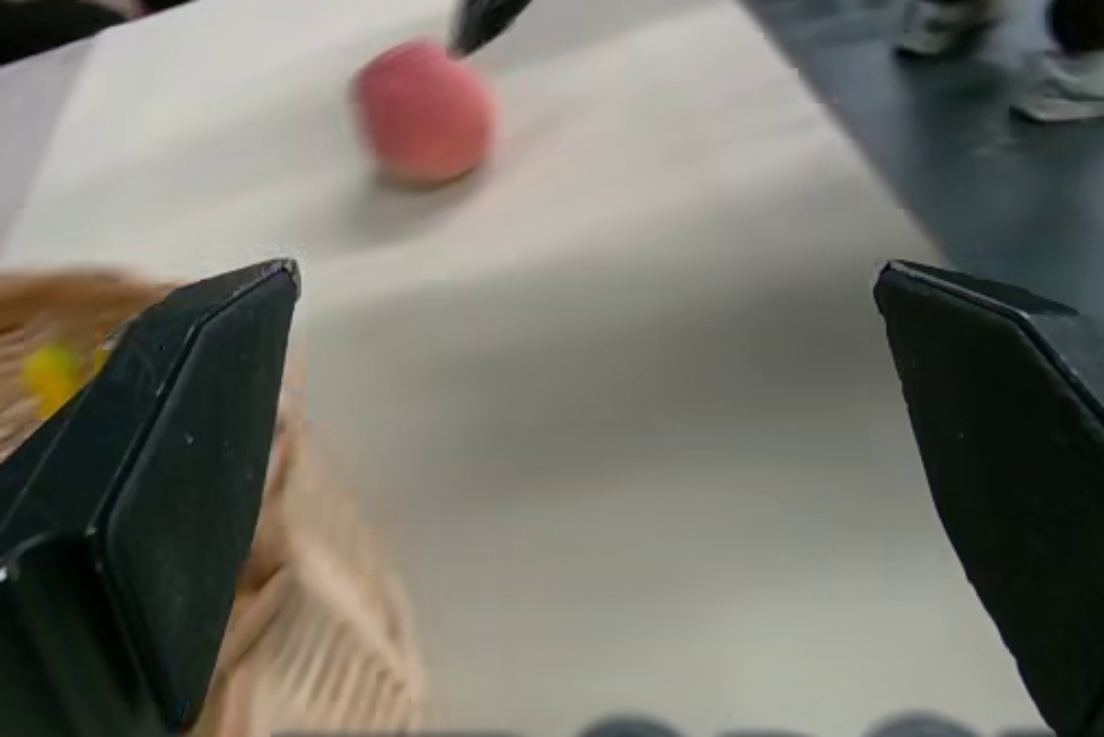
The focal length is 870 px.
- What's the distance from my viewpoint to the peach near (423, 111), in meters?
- 0.368 meters
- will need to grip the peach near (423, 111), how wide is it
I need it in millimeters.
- 58 millimeters
